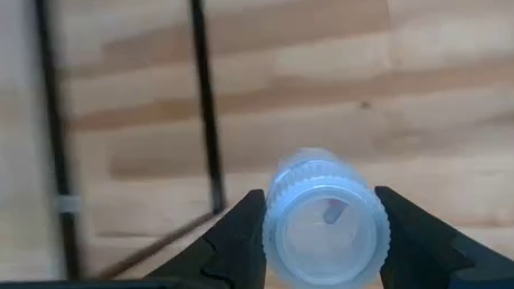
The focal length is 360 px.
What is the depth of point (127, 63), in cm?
29.7
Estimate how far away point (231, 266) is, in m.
0.063
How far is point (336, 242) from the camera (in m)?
0.092
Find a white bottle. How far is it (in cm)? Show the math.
Location: (325, 237)
Edges: (273, 268), (366, 186)
Size in pixels = sqrt((366 - 273)^2 + (268 - 186)^2) = 124 px
Physical size ≈ 3.1 cm
Distance = focal length * physical size / size in pixels = 360 * 3.1 / 124 = 9.0 cm
